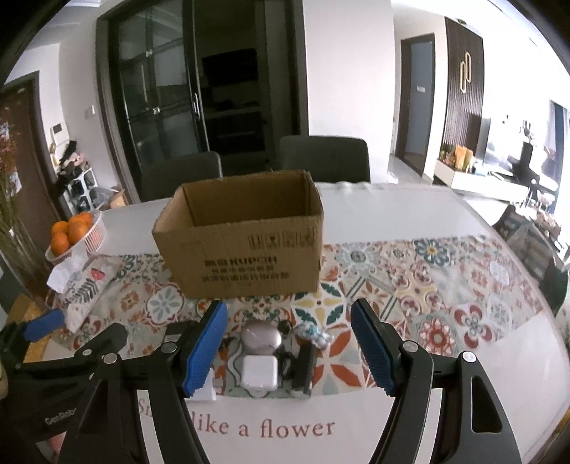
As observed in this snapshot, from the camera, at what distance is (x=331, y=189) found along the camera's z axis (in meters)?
0.643

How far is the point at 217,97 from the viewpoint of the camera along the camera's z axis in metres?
2.026

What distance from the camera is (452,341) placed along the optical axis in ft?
0.831

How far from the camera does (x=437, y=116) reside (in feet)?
6.125

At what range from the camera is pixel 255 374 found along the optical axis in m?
0.231

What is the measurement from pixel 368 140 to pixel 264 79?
879mm

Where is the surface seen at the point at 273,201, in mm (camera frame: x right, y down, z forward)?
(-27, -81, 399)

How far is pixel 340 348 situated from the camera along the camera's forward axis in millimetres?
279

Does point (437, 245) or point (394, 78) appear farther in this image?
point (394, 78)

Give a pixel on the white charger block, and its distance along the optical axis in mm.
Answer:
(259, 371), 234 mm

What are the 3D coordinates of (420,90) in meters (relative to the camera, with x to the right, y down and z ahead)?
(2.106, -2.470, 2.360)

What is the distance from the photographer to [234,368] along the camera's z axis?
26.3 cm

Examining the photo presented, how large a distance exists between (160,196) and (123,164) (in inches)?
47.13

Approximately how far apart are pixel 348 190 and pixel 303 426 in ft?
1.992

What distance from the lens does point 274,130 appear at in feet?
4.892

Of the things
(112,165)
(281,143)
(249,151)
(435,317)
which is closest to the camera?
(435,317)

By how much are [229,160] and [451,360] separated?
10.063ft

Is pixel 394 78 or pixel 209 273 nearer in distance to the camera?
pixel 209 273
